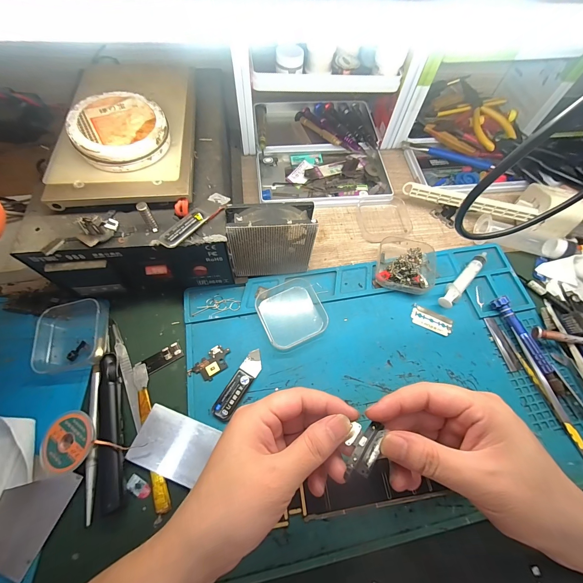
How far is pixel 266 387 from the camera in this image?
0.859 feet

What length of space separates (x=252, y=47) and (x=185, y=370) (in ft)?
1.138

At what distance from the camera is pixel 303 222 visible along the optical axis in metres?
0.242

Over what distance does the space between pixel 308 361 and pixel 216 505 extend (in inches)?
5.54

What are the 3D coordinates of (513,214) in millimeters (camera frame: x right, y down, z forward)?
(270, -94, 339)

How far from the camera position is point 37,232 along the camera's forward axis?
0.221 meters

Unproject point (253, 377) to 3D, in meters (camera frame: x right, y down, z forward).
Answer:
(-0.036, 0.082, 0.263)

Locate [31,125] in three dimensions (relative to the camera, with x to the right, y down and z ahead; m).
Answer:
(-0.321, -0.205, 0.344)

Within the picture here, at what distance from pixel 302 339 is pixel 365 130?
32.3 centimetres

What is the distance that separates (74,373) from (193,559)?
0.631ft

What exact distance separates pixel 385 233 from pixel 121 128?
0.293m

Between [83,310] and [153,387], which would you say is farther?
[83,310]

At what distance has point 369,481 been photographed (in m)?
0.233

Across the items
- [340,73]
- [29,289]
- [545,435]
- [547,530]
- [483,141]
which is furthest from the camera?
[483,141]

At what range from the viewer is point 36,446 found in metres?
0.225

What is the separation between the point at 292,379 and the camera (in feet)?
0.874

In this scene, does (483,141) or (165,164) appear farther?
(483,141)

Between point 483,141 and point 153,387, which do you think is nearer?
point 153,387

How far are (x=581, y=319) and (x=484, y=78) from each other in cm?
40.5

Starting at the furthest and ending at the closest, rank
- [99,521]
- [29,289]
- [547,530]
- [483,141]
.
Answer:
[483,141] → [29,289] → [99,521] → [547,530]

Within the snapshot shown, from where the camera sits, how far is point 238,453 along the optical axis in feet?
0.577

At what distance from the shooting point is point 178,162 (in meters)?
0.241

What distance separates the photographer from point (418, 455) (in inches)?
6.94
